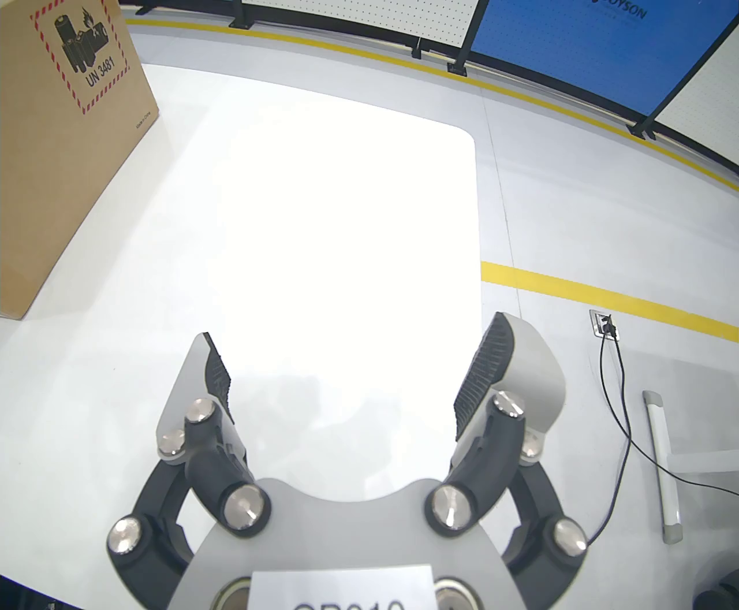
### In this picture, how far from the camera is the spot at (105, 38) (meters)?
0.231 meters

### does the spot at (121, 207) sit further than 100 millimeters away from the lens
yes

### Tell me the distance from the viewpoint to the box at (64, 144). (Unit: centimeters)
22.3 centimeters

